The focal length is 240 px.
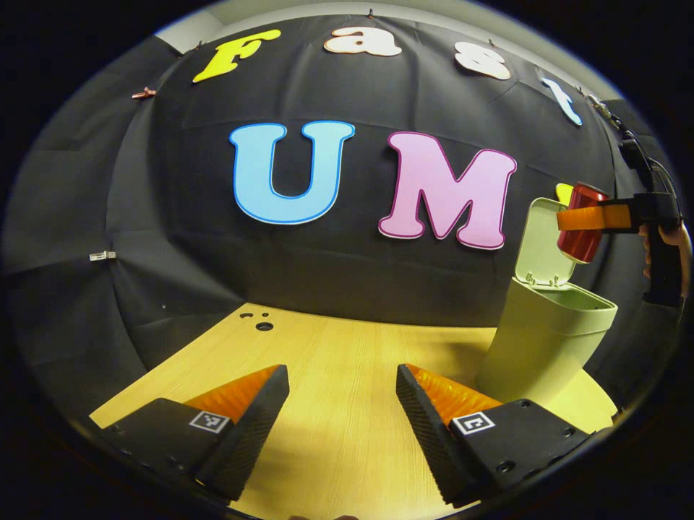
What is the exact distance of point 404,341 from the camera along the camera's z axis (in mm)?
613

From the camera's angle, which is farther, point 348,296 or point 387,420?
point 348,296

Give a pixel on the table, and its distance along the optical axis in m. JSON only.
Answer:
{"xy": [340, 361], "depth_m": 0.497}

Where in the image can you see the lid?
[543, 245]

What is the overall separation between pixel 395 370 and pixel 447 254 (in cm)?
36.4

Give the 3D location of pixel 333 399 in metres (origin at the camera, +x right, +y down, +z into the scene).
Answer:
(-0.024, 0.302, 0.366)

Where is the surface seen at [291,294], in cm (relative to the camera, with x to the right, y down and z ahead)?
(-16.6, 11.6, 67.2)

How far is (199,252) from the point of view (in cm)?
63.0

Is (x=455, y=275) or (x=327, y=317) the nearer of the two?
(x=455, y=275)

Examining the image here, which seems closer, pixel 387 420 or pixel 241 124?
pixel 387 420

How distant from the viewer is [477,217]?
0.538m

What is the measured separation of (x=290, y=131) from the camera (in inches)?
20.35

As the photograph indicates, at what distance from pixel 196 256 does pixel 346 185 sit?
52.9 cm

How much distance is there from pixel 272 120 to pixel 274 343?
686 mm

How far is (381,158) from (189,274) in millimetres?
710

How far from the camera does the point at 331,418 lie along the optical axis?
1.032ft

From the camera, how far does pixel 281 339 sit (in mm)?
563

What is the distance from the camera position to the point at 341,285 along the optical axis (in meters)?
0.648

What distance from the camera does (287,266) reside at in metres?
0.637
